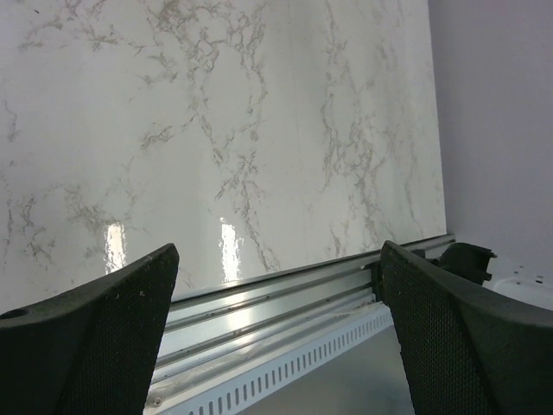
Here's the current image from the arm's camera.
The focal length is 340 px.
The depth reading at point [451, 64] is 83 centimetres.
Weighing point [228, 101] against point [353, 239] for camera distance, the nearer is point [228, 101].
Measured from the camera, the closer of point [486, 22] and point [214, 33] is point [214, 33].
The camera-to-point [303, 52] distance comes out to 48 centimetres.
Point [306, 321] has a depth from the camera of 45 centimetres.
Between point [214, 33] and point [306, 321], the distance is 37 centimetres.
